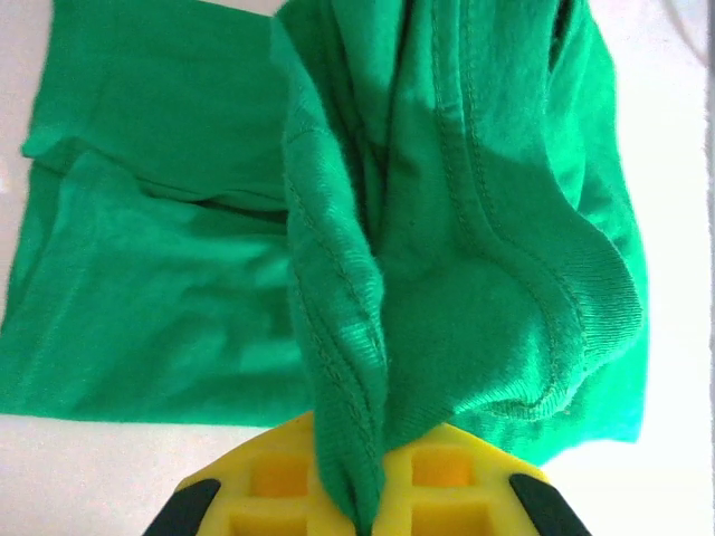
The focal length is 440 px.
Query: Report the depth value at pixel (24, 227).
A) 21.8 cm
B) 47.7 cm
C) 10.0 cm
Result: A) 21.8 cm
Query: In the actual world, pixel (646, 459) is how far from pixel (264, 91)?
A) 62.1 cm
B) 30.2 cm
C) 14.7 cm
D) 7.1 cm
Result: B) 30.2 cm
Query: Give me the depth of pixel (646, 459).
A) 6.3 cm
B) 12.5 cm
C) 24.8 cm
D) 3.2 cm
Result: C) 24.8 cm
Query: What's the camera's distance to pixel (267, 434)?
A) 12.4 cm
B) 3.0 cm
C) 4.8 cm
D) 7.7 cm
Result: D) 7.7 cm
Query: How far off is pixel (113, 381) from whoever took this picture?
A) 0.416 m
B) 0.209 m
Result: B) 0.209 m
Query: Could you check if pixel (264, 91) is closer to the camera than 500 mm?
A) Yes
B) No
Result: A) Yes
